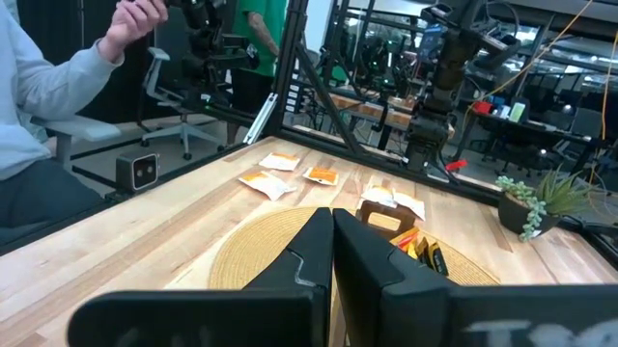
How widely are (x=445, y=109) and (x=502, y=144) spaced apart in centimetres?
357.1

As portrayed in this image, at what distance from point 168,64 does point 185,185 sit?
7.790 feet

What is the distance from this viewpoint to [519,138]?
11.796 ft

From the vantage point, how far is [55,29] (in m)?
2.211

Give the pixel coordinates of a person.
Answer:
[40, 106]

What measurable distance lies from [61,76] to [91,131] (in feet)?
0.530

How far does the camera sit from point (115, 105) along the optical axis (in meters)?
2.760

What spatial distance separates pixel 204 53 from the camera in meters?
0.809

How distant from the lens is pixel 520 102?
3463 millimetres

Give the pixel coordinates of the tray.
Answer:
(383, 224)

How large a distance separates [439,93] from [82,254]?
650mm

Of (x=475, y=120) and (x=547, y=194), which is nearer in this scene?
(x=547, y=194)

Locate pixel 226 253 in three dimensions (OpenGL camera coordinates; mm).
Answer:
(-93, -90, -355)

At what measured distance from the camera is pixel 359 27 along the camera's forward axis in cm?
334.5

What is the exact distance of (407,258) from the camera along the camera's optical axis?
71 mm

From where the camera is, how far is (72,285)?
0.895 ft

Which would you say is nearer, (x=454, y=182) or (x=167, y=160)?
(x=454, y=182)

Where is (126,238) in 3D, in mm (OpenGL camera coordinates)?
(-200, -71, -343)

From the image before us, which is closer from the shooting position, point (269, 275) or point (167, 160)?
point (269, 275)
